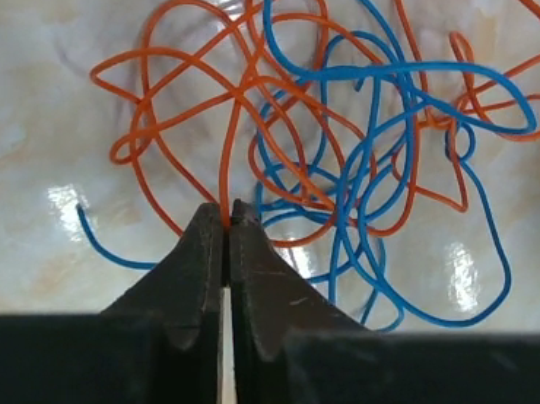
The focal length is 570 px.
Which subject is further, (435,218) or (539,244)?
(539,244)

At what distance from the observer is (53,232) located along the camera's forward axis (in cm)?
16.2

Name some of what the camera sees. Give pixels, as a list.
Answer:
- orange strand (226, 150)

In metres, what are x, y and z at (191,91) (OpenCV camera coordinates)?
(-0.023, -0.032, 0.161)

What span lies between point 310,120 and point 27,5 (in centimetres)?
9.2

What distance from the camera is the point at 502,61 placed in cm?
20.9

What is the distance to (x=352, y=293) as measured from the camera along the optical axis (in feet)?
0.752

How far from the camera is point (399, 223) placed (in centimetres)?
21.7

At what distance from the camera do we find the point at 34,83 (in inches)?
5.54

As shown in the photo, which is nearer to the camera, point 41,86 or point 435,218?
point 41,86

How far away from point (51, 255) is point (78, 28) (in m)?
0.067

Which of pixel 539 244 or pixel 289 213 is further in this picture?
pixel 539 244

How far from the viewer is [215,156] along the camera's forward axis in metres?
0.174

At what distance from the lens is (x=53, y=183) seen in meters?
0.155

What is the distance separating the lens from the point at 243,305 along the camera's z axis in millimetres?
85

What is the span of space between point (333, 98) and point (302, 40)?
0.078 feet

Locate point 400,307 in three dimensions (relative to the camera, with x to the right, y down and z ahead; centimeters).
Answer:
(5.2, 4.2, 24.1)

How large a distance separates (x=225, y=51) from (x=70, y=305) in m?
0.091
